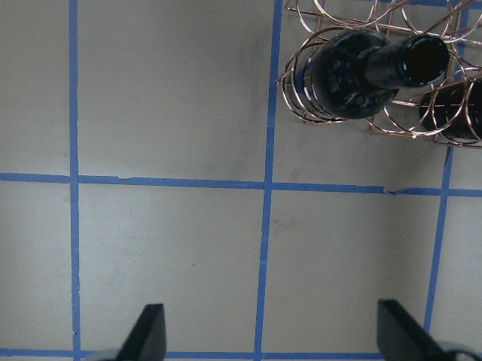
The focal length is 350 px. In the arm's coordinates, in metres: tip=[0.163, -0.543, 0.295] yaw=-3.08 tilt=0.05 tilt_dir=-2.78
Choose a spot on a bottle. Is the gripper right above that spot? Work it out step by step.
Bottle: pixel (354, 75)
Spot straight below the gripper: (242, 208)
Offset right in the picture: about 0.076 m
Offset up in the picture: about 0.128 m
Picture right, in the arm's axes = (cos(yaw), sin(yaw)) = (cos(-3.08), sin(-3.08)) = (-0.998, -0.062)
Picture up, in the arm's axes = (-sin(yaw), cos(yaw)) = (0.062, -0.998)
Move = offset right * picture right + offset up * picture up = 0.076 * (-0.998, -0.062) + 0.128 * (0.062, -0.998) = (-0.068, -0.132) m
New position = tip + move = (0.163, -0.543) + (-0.068, -0.132) = (0.095, -0.675) m
Distance to move = sqrt((-0.068)^2 + (-0.132)^2) = 0.148 m
Lined up (within 0.02 m)? 0.148 >= 0.02, so no
